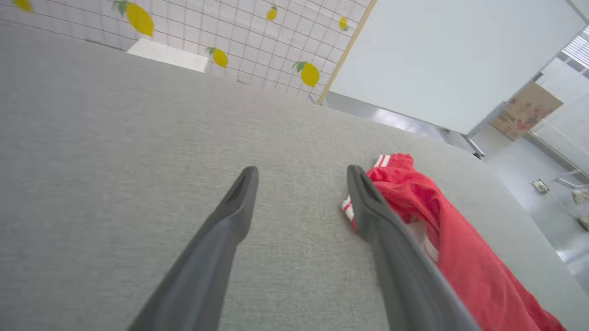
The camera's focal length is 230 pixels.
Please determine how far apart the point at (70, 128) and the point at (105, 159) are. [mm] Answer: 50 millimeters
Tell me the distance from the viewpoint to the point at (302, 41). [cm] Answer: 79.8 centimeters
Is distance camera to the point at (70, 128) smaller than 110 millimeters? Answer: no
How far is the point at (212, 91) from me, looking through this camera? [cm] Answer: 32.2 centimeters
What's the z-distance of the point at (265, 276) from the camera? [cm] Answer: 17.9 centimeters
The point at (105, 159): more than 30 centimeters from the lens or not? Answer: no
